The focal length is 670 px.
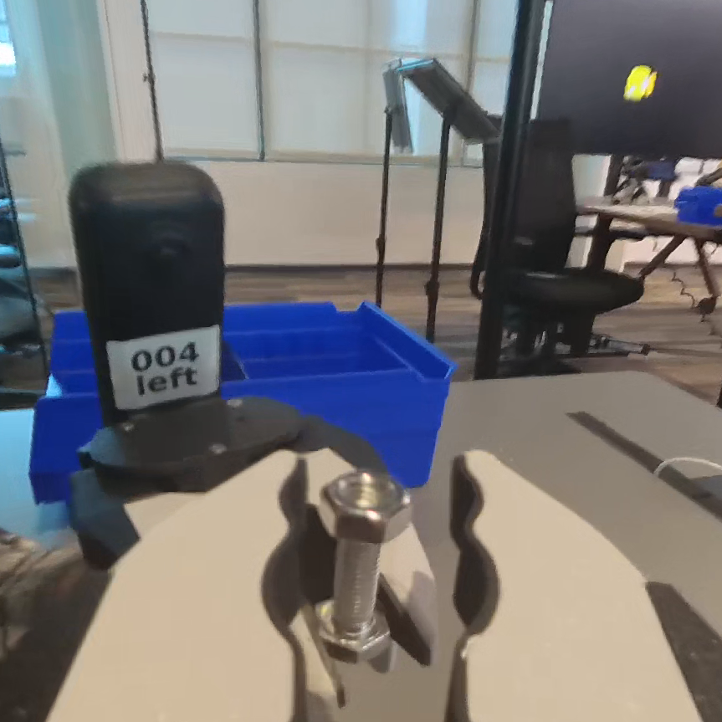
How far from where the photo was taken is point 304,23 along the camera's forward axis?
504.5cm

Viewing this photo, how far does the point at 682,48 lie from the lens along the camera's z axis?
4341 millimetres

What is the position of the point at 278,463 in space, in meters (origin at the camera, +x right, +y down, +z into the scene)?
(-0.015, 0.020, 0.119)

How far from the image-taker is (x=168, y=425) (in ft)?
0.796

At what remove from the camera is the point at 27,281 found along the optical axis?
103.15 inches

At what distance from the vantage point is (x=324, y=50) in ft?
16.815

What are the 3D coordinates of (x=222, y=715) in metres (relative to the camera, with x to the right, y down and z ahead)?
(-0.015, 0.039, 0.067)

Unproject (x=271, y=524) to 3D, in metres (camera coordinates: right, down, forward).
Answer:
(-0.014, 0.027, 0.101)

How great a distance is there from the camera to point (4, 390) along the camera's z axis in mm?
2459

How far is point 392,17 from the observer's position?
5.179m

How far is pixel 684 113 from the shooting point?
447.5 centimetres

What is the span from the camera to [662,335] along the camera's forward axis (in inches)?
164.04
